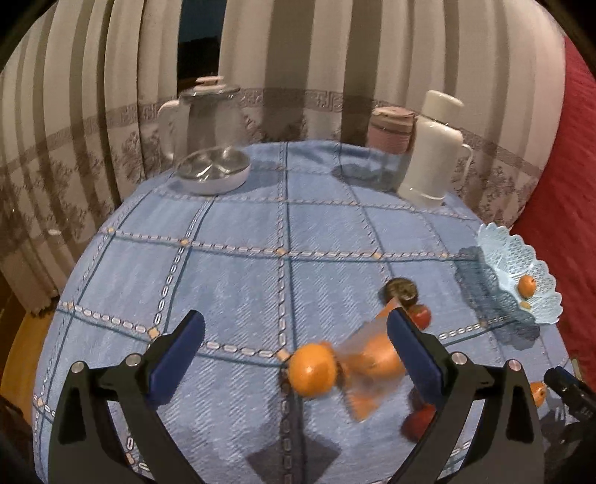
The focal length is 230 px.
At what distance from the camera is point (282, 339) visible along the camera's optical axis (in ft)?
0.650

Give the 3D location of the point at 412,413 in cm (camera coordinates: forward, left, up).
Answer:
(13.9, -10.1, -14.6)

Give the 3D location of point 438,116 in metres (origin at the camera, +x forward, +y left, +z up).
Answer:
(0.325, -0.273, 0.247)

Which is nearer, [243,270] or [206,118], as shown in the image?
[243,270]

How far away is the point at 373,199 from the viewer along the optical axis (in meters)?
0.414

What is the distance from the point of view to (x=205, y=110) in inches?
12.16

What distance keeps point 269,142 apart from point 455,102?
1.531ft

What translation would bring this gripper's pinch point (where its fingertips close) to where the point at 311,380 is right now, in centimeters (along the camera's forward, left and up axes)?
(1.5, -1.2, -6.3)

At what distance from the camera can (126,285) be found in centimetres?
20.7

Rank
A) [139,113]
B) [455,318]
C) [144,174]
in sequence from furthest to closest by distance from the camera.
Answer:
[144,174] → [139,113] → [455,318]

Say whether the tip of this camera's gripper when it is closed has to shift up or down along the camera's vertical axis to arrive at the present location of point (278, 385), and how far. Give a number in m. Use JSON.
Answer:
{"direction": "down", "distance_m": 0.081}

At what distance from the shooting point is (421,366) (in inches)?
2.75

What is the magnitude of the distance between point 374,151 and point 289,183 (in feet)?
0.632

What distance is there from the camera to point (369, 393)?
0.145 metres

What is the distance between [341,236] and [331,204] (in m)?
0.085

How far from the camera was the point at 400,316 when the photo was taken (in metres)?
0.098

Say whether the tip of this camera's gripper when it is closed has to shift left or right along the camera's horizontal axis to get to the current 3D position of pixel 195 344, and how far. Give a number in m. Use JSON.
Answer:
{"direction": "left", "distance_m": 0.046}

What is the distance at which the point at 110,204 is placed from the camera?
52.2 centimetres

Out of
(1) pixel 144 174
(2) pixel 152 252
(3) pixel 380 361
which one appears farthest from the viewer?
(1) pixel 144 174

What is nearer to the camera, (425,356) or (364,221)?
(425,356)

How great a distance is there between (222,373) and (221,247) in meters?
0.158

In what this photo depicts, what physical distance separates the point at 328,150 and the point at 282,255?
339mm

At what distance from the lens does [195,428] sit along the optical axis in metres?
0.122

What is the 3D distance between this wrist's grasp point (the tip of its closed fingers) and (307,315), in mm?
97

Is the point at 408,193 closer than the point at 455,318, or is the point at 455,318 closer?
the point at 455,318

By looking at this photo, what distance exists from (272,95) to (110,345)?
597mm

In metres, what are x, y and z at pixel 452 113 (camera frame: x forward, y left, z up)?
(0.308, -0.300, 0.252)
